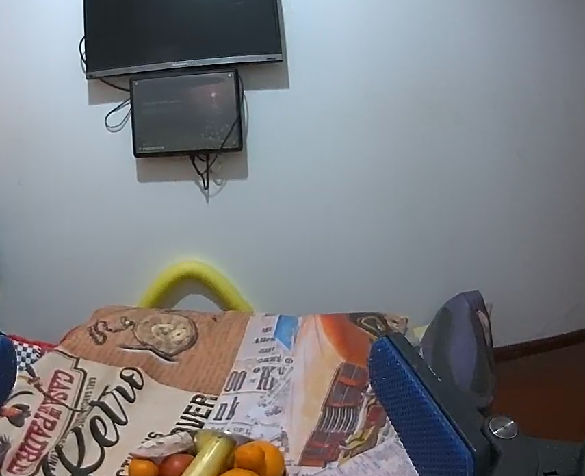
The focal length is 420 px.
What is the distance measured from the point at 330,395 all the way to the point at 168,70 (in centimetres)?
121.8

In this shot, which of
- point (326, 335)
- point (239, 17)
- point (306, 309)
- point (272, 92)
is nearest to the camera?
point (326, 335)

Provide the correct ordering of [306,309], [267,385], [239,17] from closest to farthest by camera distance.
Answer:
1. [267,385]
2. [239,17]
3. [306,309]

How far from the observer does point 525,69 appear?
1530 mm

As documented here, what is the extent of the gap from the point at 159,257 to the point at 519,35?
1793mm

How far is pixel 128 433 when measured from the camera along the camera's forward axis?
0.541 meters

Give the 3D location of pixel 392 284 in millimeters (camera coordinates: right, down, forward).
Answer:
(403, 183, 1653)

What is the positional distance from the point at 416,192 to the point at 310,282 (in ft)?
1.752

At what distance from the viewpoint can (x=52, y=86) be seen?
1.387m

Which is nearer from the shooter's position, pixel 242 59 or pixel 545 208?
pixel 242 59

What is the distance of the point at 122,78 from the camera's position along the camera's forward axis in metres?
1.409

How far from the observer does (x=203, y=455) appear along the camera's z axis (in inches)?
16.83

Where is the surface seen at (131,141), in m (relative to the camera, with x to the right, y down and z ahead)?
(-0.590, -0.362, 1.466)

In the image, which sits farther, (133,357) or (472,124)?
(472,124)

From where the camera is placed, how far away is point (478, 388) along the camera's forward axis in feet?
4.633

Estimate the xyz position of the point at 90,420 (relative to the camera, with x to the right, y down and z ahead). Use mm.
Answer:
(-281, 275, 529)

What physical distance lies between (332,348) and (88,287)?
3.929ft

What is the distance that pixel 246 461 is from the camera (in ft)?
1.390

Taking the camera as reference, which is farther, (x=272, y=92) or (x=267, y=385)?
(x=272, y=92)

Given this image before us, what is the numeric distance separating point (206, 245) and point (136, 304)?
0.378 m

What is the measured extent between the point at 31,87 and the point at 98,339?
1222 millimetres

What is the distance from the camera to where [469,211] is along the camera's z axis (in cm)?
162.3

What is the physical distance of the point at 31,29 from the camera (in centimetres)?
132.7
